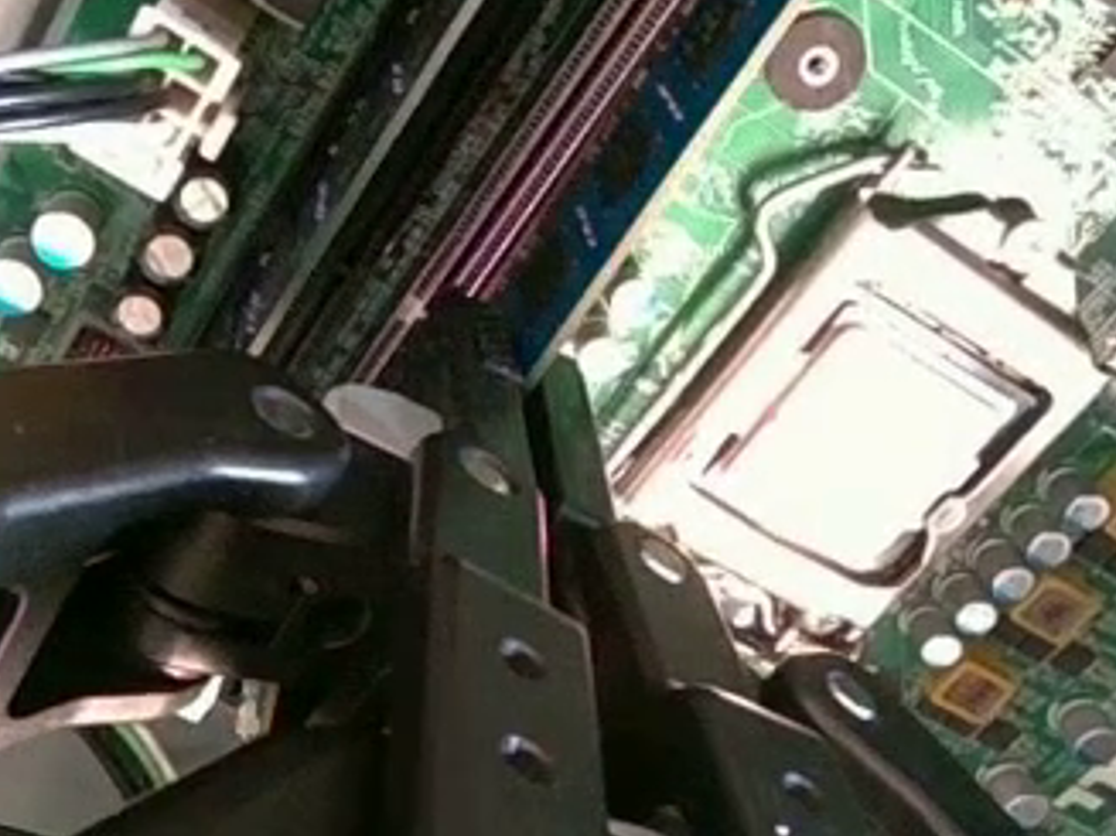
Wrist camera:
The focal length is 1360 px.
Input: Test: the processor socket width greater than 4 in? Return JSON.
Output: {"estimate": false}
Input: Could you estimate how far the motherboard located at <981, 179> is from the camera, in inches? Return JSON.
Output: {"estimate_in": 6.8}
